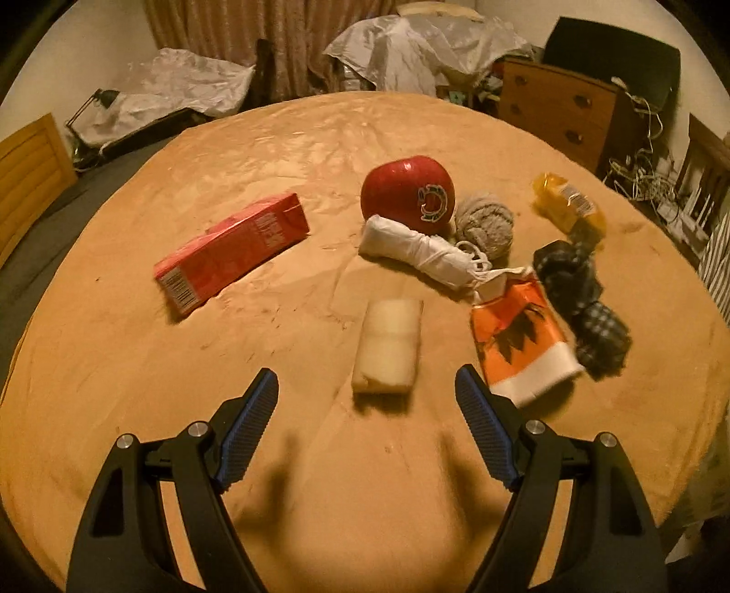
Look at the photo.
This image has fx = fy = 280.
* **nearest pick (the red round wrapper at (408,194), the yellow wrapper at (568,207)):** The red round wrapper.
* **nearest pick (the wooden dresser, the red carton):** The red carton.
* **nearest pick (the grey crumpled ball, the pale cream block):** The pale cream block.
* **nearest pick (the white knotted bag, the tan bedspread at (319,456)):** The tan bedspread.
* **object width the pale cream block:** 3 centimetres.
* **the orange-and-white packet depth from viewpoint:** 14 centimetres.
